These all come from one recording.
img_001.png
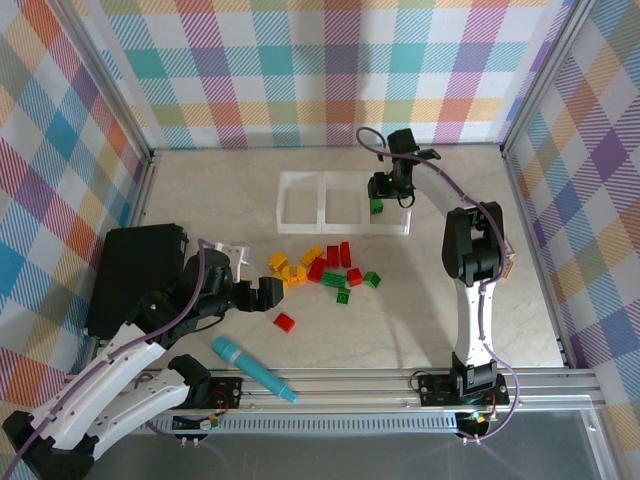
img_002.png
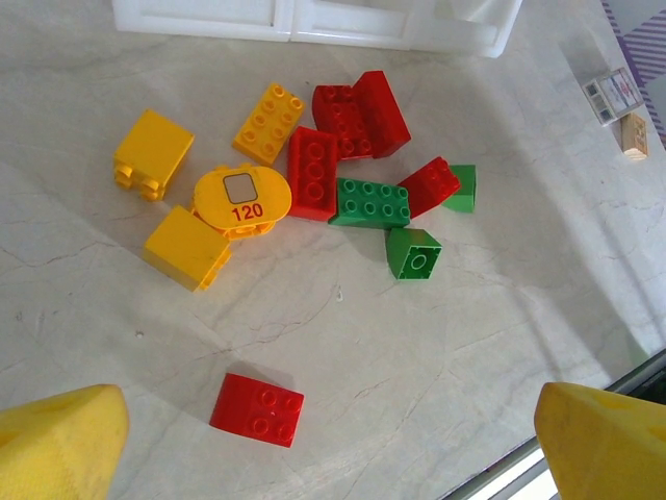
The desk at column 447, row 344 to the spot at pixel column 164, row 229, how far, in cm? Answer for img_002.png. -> 23.5 centimetres
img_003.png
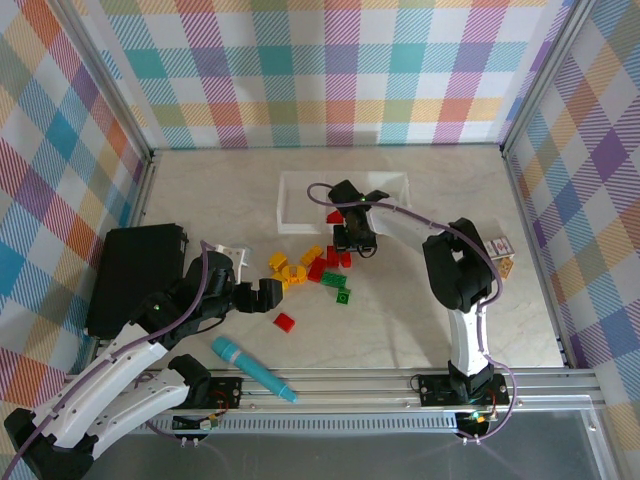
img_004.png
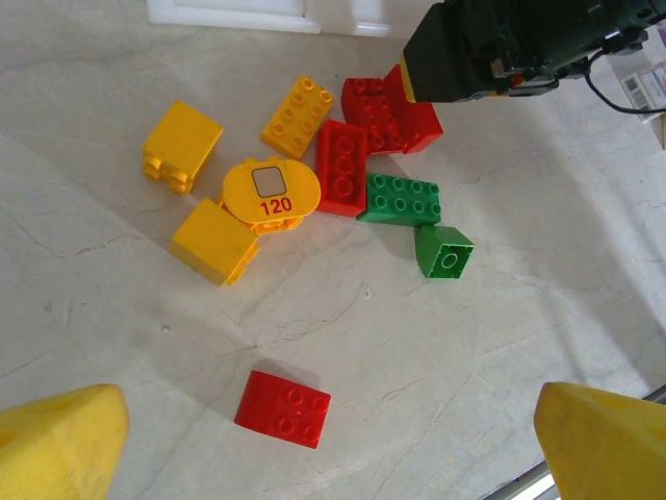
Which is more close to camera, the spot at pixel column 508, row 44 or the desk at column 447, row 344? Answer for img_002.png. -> The desk at column 447, row 344
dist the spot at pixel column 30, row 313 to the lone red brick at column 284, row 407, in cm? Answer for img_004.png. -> 14.6 centimetres
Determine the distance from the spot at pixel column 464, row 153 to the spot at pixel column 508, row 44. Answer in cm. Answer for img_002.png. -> 19.2 centimetres
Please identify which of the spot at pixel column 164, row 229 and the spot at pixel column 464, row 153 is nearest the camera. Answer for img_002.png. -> The spot at pixel column 164, row 229
